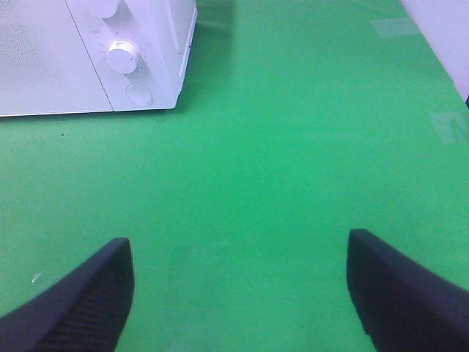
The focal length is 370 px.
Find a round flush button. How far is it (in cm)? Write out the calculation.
Pixel: (139, 93)
Endpoints: (127, 94), (152, 94)
Apparent size = 152 - 127 = 25 px
Real size: about 3.4 cm
Depth = focal length * real size / apparent size = 370 * 3.4 / 25 = 50.3 cm
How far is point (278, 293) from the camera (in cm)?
35.8
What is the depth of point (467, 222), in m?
0.393
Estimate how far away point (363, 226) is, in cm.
39.9
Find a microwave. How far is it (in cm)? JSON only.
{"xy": [75, 55], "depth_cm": 45.9}
